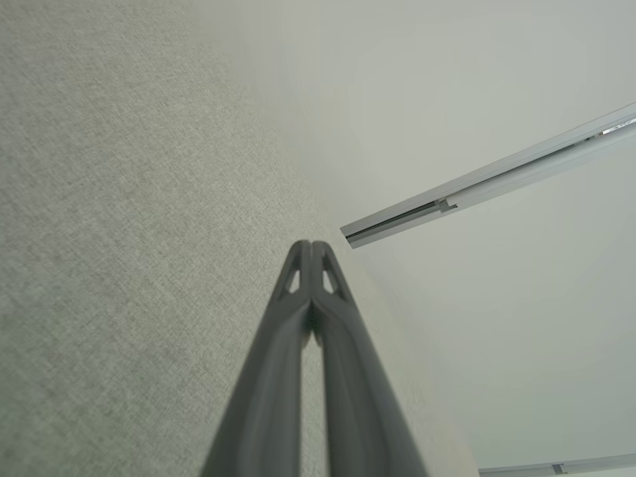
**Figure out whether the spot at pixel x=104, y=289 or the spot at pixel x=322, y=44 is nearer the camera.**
the spot at pixel x=104, y=289

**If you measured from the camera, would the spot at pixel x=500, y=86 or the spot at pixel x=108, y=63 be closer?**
the spot at pixel x=108, y=63

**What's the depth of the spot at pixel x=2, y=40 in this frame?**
14.3 cm

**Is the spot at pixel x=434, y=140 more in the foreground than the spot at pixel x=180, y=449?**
no

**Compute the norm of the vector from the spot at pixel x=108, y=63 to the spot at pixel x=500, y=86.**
60.7 cm

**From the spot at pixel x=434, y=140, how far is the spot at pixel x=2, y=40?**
62.7 cm

